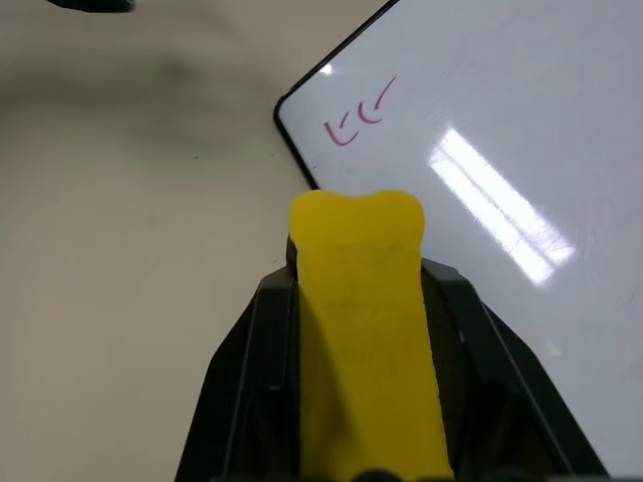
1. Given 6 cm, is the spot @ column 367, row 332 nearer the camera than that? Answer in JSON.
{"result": false}
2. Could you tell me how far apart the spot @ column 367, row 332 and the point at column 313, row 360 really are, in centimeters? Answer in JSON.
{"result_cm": 1.2}
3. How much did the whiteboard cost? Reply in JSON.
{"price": null, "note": "can't tell from the photo"}
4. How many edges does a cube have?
A cube has 12 edges.
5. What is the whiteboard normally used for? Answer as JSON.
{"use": "writing and drawing with erasable markers"}
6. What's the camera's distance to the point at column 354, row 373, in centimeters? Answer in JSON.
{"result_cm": 7.7}
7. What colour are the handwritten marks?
The handwritten marks are pinkish red.
